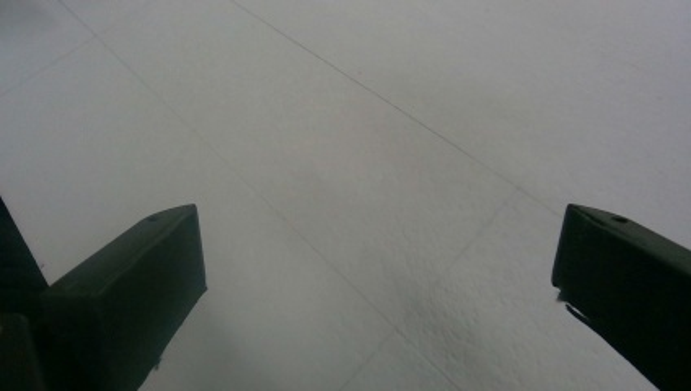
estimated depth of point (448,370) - 14.6 centimetres
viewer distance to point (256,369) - 15.4 centimetres
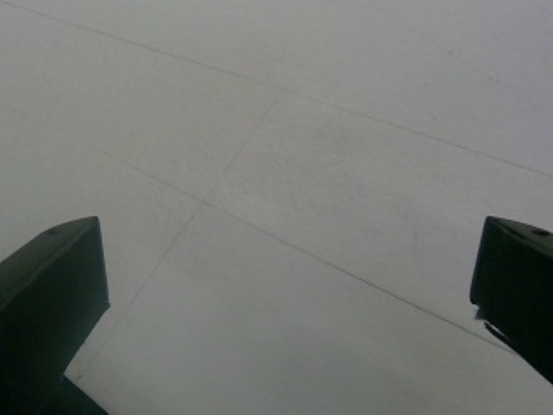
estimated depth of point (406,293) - 17.7 centimetres
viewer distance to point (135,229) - 20.7 centimetres
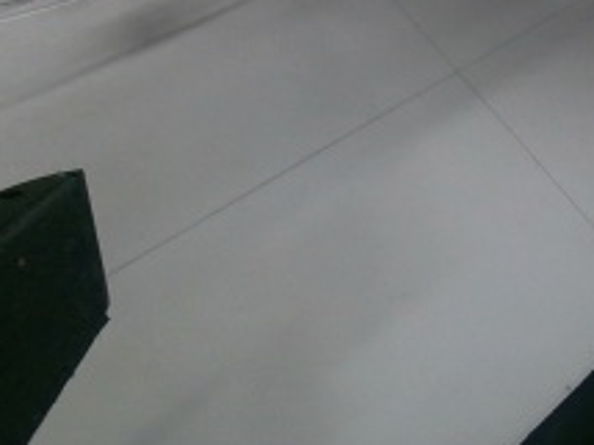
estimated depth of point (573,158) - 21.3 centimetres
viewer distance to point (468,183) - 20.1 centimetres
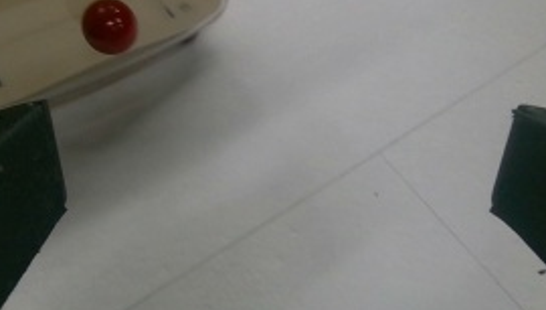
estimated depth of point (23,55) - 17.0 centimetres
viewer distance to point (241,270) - 16.0 centimetres
